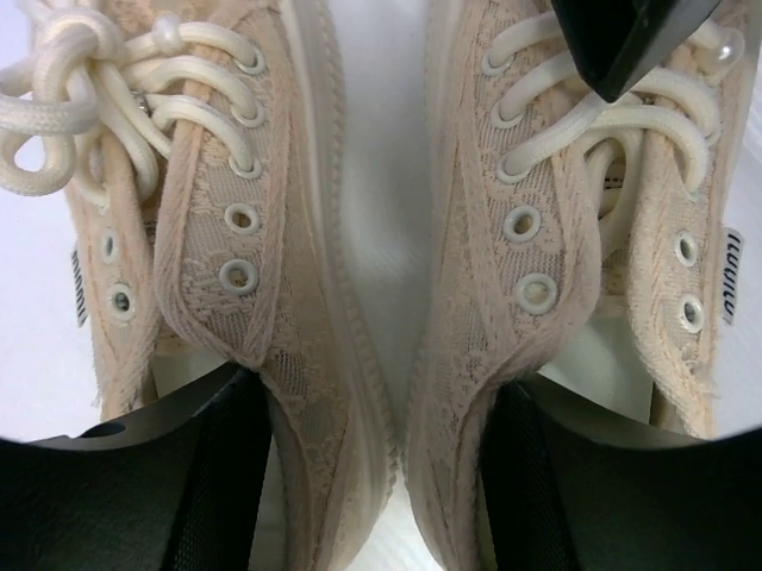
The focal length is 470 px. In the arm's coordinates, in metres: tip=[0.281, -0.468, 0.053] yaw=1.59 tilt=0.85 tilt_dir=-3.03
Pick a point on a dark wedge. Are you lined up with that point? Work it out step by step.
Dark wedge: at (631, 35)
Going straight down, the gripper lands at: (371, 345)
Error right in the picture ≈ 0.049 m
Error up in the picture ≈ 0.061 m
Picture right, in the arm's axes = (cos(yaw), sin(yaw)) = (cos(1.59), sin(1.59)) = (-0.019, 1.000)
Picture up, in the arm's axes = (-sin(yaw), cos(yaw)) = (-1.000, -0.019)
Move = error right × picture right + error up × picture up = 0.049 × (-0.019, 1.000) + 0.061 × (-1.000, -0.019) = (-0.062, 0.048) m
Goal = tip + move = (0.281, -0.468) + (-0.062, 0.048) = (0.219, -0.420) m
Length of the move = √((-0.062)² + 0.048²) = 0.078 m
Lined up (within 0.02 m)? 0.078 ≥ 0.02, so no
